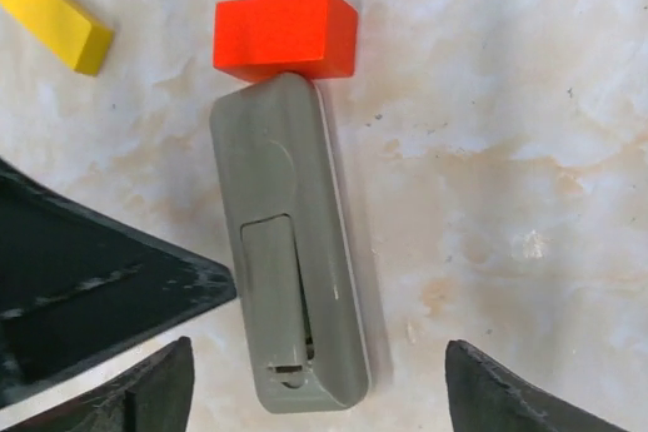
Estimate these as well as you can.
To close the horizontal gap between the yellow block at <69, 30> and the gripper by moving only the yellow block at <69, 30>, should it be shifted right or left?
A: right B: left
A
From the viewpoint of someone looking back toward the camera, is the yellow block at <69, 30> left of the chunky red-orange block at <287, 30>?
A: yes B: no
B
